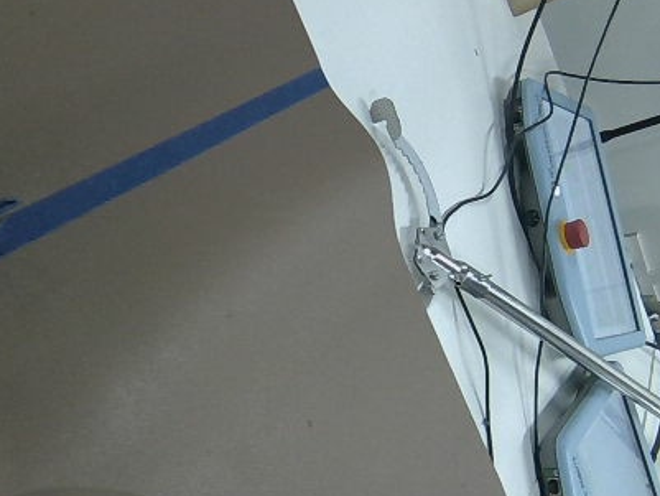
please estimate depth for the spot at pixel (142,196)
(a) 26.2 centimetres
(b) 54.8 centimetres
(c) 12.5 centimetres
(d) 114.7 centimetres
(a)
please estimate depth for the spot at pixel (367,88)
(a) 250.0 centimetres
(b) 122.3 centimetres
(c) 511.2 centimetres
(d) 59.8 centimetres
(d)
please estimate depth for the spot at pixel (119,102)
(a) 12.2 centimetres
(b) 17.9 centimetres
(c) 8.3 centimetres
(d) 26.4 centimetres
(d)
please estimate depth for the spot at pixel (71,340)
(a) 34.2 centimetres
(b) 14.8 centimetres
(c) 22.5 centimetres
(c)
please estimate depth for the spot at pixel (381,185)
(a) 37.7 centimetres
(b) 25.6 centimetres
(a)
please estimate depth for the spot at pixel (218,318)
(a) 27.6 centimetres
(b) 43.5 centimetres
(a)
